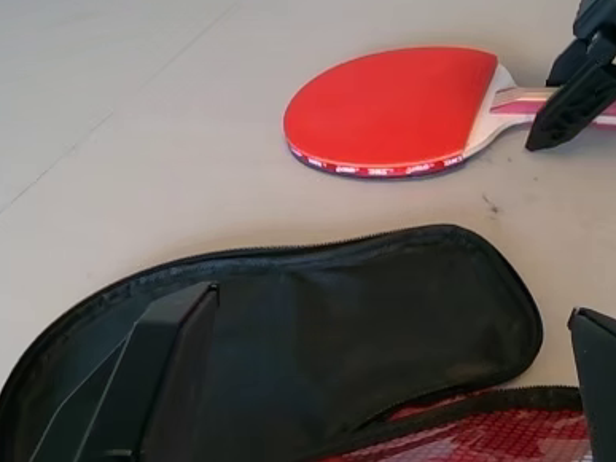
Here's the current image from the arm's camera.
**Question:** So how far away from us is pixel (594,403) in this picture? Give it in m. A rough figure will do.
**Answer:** 0.11 m

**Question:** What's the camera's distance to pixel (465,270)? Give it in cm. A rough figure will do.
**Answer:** 33 cm

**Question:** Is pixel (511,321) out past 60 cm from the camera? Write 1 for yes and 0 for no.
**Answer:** 0

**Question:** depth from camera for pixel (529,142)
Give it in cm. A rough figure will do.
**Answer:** 39 cm

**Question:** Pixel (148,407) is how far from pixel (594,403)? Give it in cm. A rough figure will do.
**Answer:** 8 cm

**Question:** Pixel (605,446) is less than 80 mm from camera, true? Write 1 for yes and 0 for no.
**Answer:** 0

